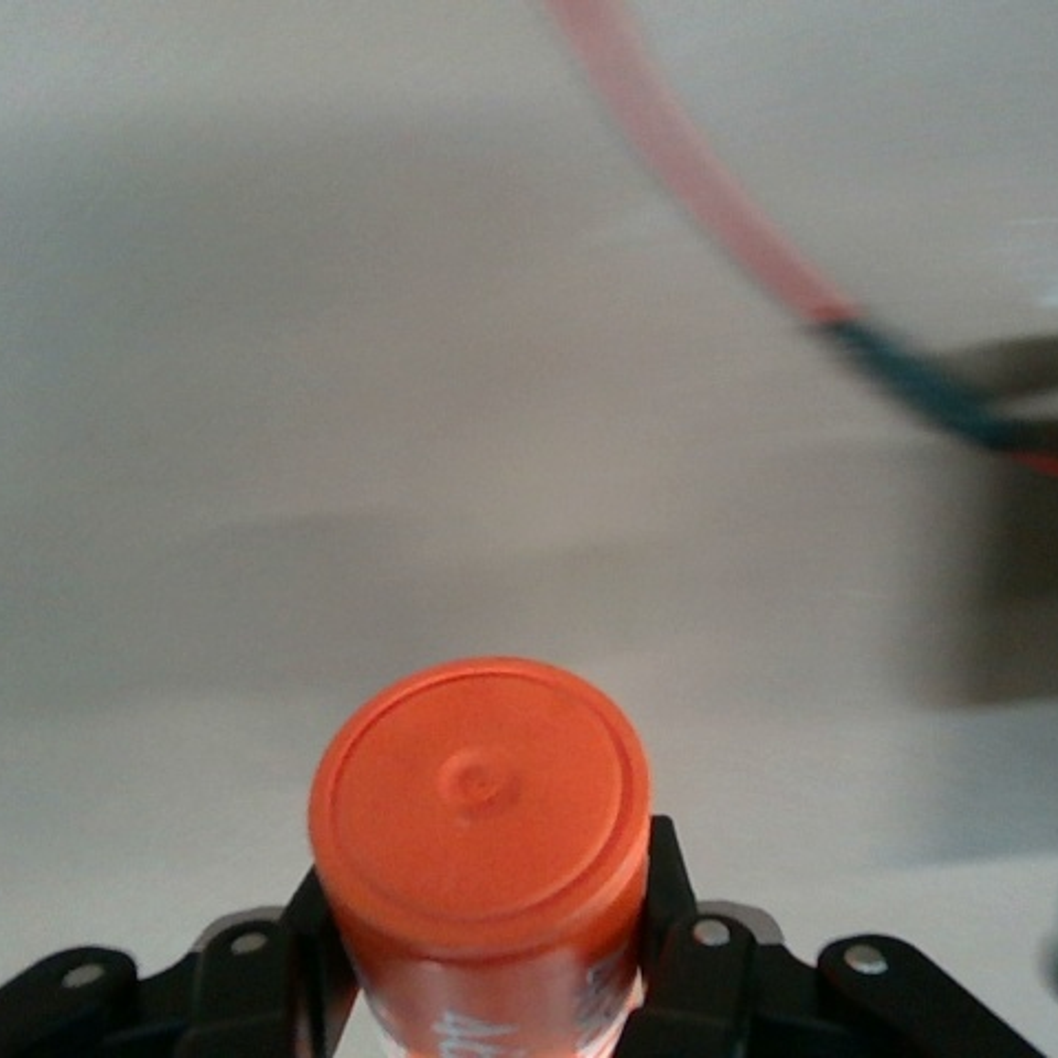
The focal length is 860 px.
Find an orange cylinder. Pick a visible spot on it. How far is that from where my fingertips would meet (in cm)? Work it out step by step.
Where the fingertips would meet: pixel (506, 861), depth ≈ 16.4 cm
Orange cylinder: pixel (481, 799), depth ≈ 11.2 cm
Forward = object depth - fingertip depth = 11.2 - 16.4 = -5.2 cm
Right of the fingertips ≈ 0.0 cm
Down from the fingertips ≈ -2.8 cm
Total distance = sqrt(forward^2 + right^2 + down^2) = sqrt((-5.2)^2 + 0.0^2 + (-2.8)^2) = 5.9 cm
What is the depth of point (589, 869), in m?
0.105
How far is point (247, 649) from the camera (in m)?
0.240
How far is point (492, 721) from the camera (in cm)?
12.0
